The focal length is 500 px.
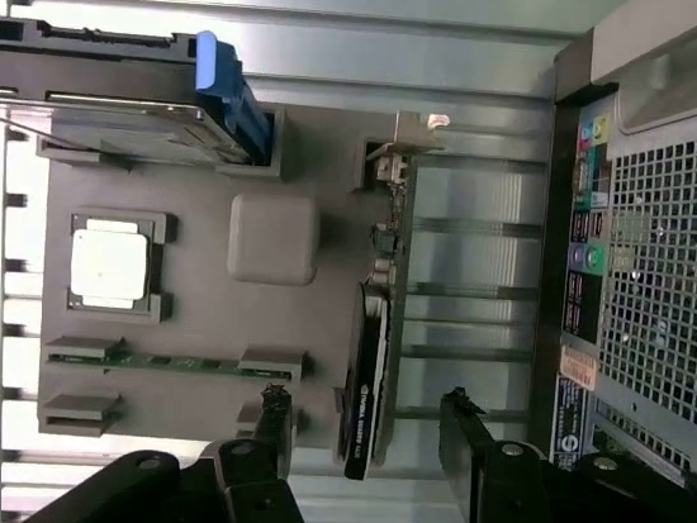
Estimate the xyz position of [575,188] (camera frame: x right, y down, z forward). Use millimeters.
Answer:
(130, -42, 284)

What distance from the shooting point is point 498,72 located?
0.303 meters

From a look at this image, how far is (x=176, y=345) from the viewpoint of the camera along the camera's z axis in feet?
0.996

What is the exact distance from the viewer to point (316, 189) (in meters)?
0.299

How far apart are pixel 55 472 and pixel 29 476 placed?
0.016 metres

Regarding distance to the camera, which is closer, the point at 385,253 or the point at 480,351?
the point at 385,253

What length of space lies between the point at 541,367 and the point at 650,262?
104mm

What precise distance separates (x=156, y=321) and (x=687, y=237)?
268 millimetres

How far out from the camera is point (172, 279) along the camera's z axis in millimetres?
300

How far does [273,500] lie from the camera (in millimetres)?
84

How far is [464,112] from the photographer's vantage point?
1.001ft

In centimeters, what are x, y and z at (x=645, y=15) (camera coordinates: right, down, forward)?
(12.7, -10.5, 20.9)

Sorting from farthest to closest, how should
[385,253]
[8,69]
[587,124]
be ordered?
[587,124]
[385,253]
[8,69]

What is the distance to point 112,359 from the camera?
28.4 centimetres

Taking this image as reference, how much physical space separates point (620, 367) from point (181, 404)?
0.802ft

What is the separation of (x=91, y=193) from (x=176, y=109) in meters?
0.175

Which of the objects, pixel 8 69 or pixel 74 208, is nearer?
pixel 8 69

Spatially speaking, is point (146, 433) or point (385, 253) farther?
point (146, 433)

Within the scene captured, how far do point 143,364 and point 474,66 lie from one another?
264 mm

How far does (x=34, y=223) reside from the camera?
0.301 metres

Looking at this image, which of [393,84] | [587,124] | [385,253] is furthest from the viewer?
[393,84]

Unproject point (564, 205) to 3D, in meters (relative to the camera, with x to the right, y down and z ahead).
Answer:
(0.128, -0.033, 0.294)

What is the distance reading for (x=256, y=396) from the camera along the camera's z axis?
0.305 m
